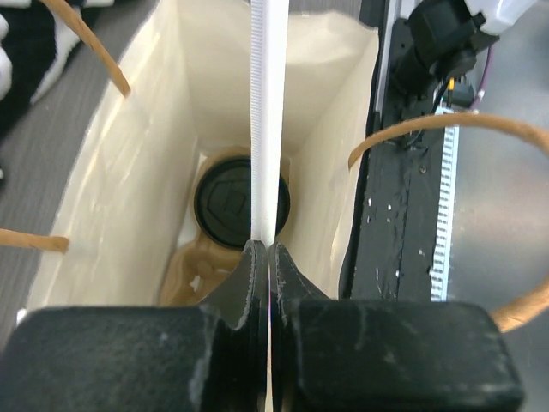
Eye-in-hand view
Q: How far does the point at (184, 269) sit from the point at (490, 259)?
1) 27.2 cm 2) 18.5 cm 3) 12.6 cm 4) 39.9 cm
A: 4) 39.9 cm
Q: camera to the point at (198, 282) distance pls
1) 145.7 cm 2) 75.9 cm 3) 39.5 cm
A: 3) 39.5 cm
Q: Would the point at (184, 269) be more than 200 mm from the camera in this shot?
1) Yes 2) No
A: 1) Yes
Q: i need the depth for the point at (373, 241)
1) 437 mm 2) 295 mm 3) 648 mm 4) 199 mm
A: 1) 437 mm
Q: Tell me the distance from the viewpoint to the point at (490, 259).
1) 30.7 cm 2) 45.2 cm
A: 2) 45.2 cm
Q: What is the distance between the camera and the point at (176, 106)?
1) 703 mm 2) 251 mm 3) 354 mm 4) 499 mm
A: 2) 251 mm
